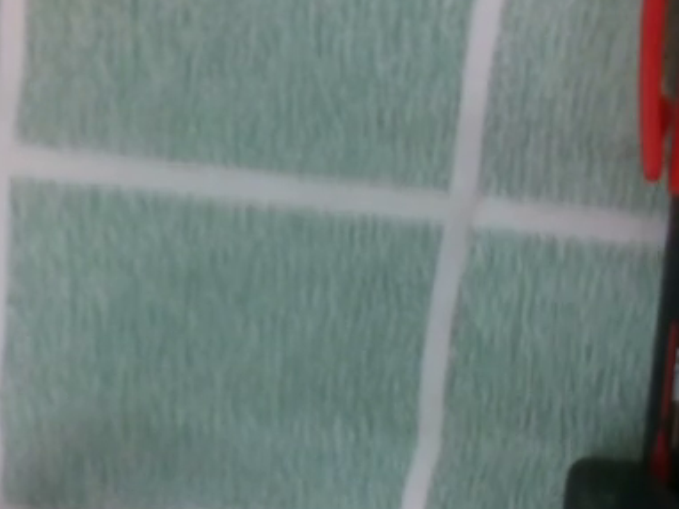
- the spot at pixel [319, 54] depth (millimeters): 108
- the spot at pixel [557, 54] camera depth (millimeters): 108
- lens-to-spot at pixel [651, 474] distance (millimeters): 109
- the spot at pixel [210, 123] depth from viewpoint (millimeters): 108
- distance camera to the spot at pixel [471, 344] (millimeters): 112
